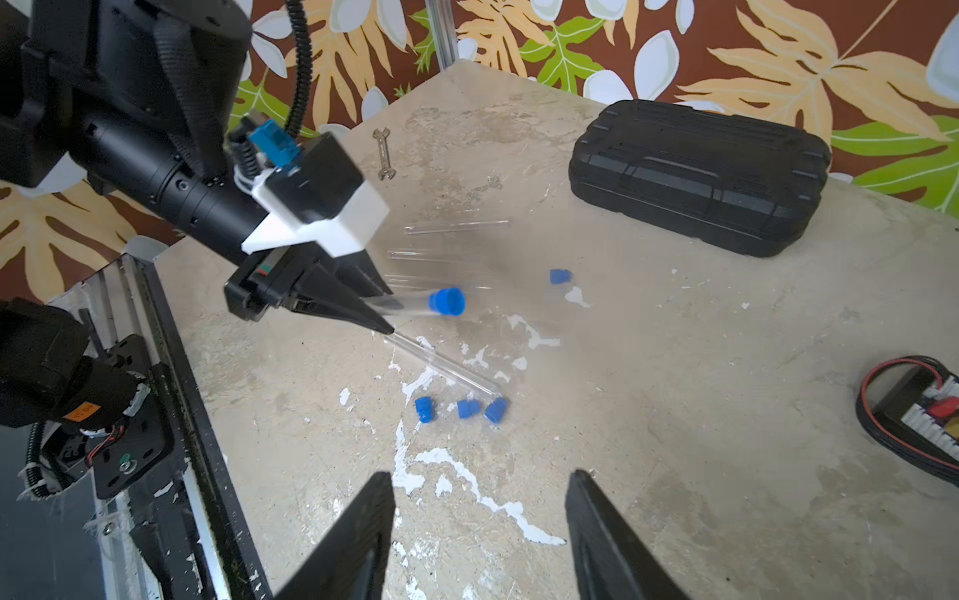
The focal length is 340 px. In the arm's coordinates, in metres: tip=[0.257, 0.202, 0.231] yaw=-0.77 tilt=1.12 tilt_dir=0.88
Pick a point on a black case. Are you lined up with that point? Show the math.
Black case: pixel (720, 178)
Spot straight below the gripper: (522, 544)
Offset right in the image ≈ 0.228 m
Offset up in the image ≈ 0.286 m
Image right, in the arm's axes = (cos(yaw), sin(yaw)) = (cos(-0.77), sin(-0.77)) = (0.718, -0.696)
Image up, in the arm's axes = (-sin(yaw), cos(yaw)) = (0.696, 0.718)
Move = offset right · image right + offset up · image up = 0.228 · (0.718, -0.696) + 0.286 · (0.696, 0.718) = (0.363, 0.047) m
Goal = tip + move = (0.257, 0.202) + (0.363, 0.047) = (0.620, 0.249) m
Distance to move = √(0.363² + 0.047²) = 0.366 m
Lined up (within 0.02 m)? 0.366 ≥ 0.02, so no
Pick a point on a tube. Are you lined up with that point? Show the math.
Tube: pixel (437, 226)
Spot straight below the gripper: (522, 544)
Offset right in the image ≈ -0.094 m
Offset up in the image ≈ 0.349 m
Image right, in the arm's axes = (cos(yaw), sin(yaw)) = (cos(-0.77), sin(-0.77)) = (0.718, -0.696)
Image up, in the arm's axes = (-sin(yaw), cos(yaw)) = (0.696, 0.718)
Move = offset right · image right + offset up · image up = -0.094 · (0.718, -0.696) + 0.349 · (0.696, 0.718) = (0.175, 0.316) m
Goal = tip + move = (0.257, 0.202) + (0.175, 0.316) = (0.432, 0.518) m
Distance to move = √(0.175² + 0.316²) = 0.361 m
Lined up (within 0.02 m)? 0.361 ≥ 0.02, so no
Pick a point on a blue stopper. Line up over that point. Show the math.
Blue stopper: pixel (447, 301)
Spot straight below the gripper: (522, 544)
Offset right in the image ≈ -0.029 m
Offset up in the image ≈ 0.108 m
Image right, in the arm's axes = (cos(yaw), sin(yaw)) = (cos(-0.77), sin(-0.77)) = (0.718, -0.696)
Image up, in the arm's axes = (-sin(yaw), cos(yaw)) = (0.696, 0.718)
Move = offset right · image right + offset up · image up = -0.029 · (0.718, -0.696) + 0.108 · (0.696, 0.718) = (0.054, 0.098) m
Goal = tip + move = (0.257, 0.202) + (0.054, 0.098) = (0.311, 0.300) m
Distance to move = √(0.054² + 0.098²) = 0.112 m
Lined up before the move (within 0.02 m)? 0.112 ≥ 0.02, so no
